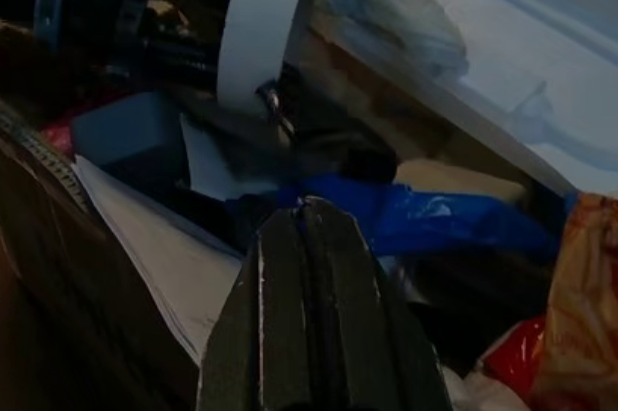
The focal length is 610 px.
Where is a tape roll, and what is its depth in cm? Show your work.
Location: (269, 9)
Endpoints: (228, 7), (306, 26)
Apparent size = √((306 - 228)² + (26 - 7)²) = 80 px
True size ≈ 3.1 cm
Distance from the camera = focal length × true size / apparent size = 610 × 3.1 / 80 = 23.6 cm
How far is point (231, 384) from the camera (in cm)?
7.1
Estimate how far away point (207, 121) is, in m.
0.258
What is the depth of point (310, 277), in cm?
8.1
